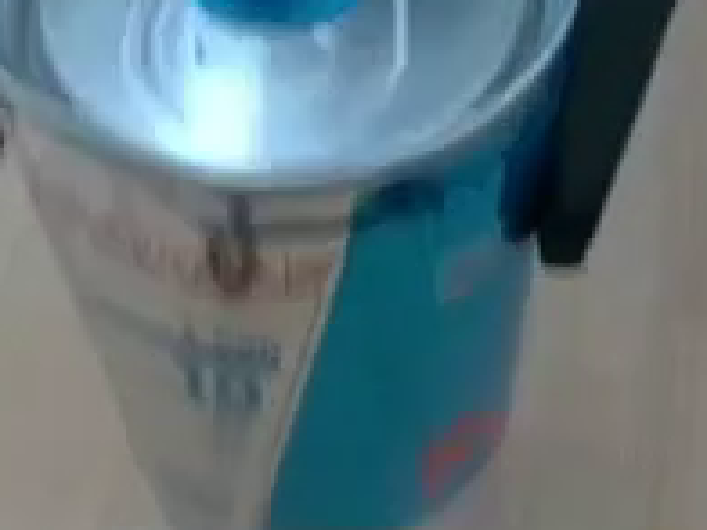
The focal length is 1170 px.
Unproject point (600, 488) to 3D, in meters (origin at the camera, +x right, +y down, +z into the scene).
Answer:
(0.046, 0.042, 0.214)

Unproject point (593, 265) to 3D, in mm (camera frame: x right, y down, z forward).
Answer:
(50, 0, 245)

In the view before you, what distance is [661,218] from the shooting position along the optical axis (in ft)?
0.822

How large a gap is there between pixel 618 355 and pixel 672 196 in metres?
0.043

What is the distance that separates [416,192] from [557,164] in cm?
2.0

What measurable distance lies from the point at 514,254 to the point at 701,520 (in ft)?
0.390

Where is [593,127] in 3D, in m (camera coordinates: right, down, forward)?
(0.021, -0.012, 0.106)

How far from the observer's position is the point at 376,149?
90mm

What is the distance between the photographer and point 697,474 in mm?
214

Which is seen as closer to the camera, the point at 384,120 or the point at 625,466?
the point at 384,120

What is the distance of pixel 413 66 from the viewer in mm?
95

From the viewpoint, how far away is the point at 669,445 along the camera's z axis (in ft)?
0.716

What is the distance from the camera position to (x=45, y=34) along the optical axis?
0.098 meters

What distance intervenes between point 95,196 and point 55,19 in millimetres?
15

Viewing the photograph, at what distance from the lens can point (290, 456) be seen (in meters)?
0.122

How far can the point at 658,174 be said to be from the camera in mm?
258

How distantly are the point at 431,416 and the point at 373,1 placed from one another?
44 millimetres

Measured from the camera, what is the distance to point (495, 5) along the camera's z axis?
0.099 metres

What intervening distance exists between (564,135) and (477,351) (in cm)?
2.5
